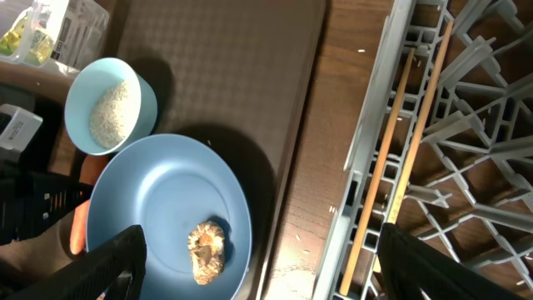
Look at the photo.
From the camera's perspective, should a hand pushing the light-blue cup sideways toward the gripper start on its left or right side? Left.
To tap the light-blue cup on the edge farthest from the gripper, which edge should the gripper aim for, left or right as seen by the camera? Left.
